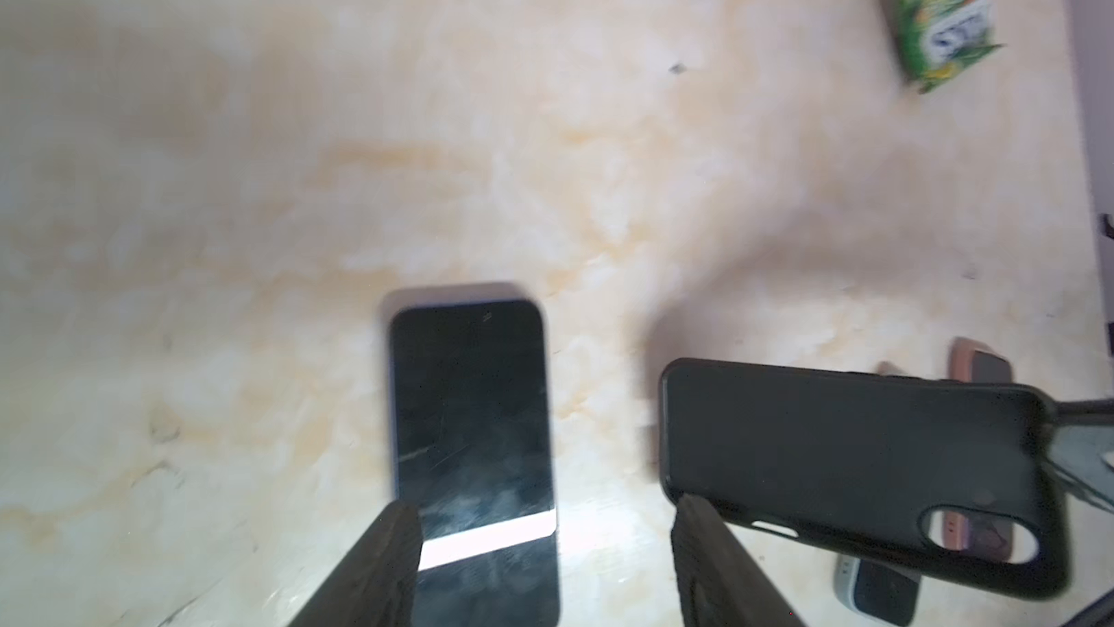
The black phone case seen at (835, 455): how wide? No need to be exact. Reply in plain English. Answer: About 3 in, judging by the image.
